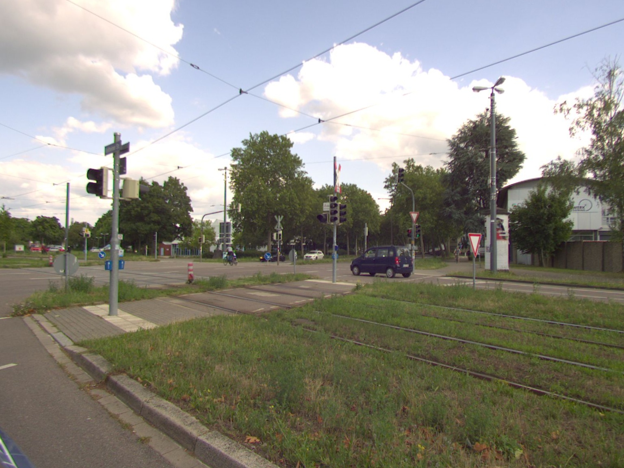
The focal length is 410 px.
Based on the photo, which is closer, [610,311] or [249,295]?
[610,311]

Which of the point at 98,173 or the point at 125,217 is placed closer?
the point at 98,173

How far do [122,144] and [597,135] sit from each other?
29164 mm

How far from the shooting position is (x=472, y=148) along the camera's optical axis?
47.9 m

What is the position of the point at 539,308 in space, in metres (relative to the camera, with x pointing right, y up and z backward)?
(5.36, -1.70, -9.43)

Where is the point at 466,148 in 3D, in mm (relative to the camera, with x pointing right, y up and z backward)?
(18373, 9775, -47729)

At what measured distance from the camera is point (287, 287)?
1560 centimetres

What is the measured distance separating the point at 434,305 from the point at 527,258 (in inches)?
1513

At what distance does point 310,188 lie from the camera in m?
64.6

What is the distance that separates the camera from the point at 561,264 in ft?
115

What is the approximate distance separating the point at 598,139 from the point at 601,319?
2401 cm

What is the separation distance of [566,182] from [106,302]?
93.4 ft

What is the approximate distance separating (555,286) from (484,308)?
36.4ft

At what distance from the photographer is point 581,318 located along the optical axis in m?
8.25

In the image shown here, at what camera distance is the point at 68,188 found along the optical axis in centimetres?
6508

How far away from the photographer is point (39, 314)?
333 inches

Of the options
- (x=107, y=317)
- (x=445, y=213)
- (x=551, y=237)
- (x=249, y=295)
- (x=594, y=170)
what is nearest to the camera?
(x=107, y=317)

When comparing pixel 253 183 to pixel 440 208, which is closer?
pixel 253 183

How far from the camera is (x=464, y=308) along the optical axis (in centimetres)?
1012

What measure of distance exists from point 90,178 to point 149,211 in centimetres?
5706

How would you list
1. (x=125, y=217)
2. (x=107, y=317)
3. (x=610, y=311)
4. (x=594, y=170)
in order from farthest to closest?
(x=125, y=217)
(x=594, y=170)
(x=610, y=311)
(x=107, y=317)

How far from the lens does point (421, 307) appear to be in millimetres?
10155

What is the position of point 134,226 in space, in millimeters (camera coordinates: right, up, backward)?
(-26622, 1092, -61277)
